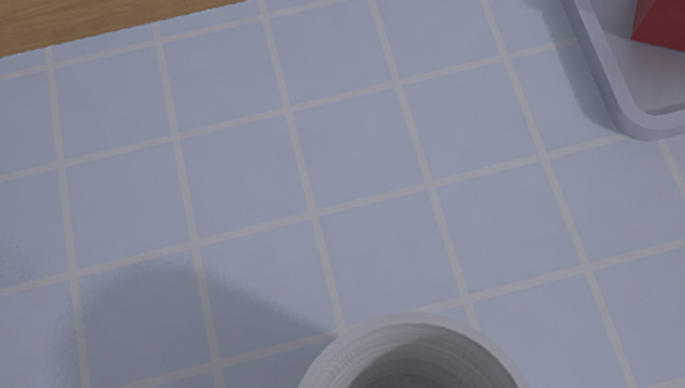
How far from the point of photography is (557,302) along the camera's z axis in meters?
0.269

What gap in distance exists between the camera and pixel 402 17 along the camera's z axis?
32.1 centimetres

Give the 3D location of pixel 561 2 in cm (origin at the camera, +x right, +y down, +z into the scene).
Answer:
(10.7, -9.4, 31.9)

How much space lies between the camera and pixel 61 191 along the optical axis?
0.976 ft

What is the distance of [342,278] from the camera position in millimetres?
277

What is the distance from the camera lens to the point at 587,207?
11.13 inches

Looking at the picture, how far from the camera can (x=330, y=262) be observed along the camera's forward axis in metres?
0.280

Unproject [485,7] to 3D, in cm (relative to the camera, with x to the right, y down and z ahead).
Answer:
(7.0, -9.1, 32.1)

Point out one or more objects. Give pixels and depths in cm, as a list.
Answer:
- tray [661,75]: 30.0 cm

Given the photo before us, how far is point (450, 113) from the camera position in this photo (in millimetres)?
302

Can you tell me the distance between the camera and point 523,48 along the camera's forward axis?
312 mm
